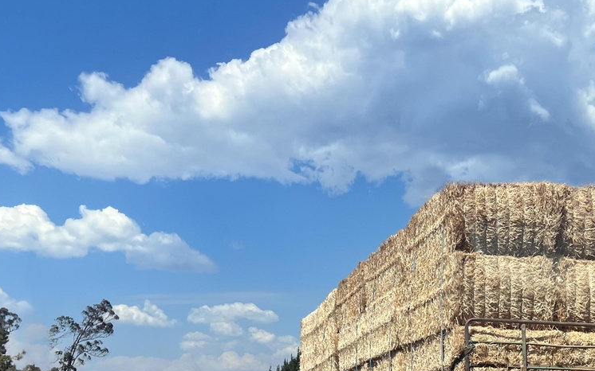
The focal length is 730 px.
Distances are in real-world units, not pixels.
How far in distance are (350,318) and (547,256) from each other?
543 cm

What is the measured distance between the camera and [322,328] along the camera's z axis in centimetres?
1659

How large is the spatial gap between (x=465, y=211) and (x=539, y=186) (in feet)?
3.68

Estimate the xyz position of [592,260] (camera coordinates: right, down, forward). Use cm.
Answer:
(402, 103, 966)

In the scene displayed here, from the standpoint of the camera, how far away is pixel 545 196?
31.7 ft

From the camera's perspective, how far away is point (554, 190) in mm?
9741

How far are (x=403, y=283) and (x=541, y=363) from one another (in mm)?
2850

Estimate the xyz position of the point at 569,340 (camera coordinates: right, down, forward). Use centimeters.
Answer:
(344, 196, 892)

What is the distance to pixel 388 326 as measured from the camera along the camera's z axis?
38.1 feet

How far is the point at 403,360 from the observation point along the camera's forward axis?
35.0ft

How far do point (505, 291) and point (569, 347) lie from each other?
1.04m

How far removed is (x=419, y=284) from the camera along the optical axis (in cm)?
1047

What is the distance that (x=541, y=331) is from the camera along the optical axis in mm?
8997

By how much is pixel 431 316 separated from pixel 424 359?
61 cm

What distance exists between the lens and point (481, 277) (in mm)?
9171

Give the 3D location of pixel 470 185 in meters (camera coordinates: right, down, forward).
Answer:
(2.33, 0.01, 9.68)

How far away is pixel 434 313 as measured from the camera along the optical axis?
9.66 metres

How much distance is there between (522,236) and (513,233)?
0.49 feet
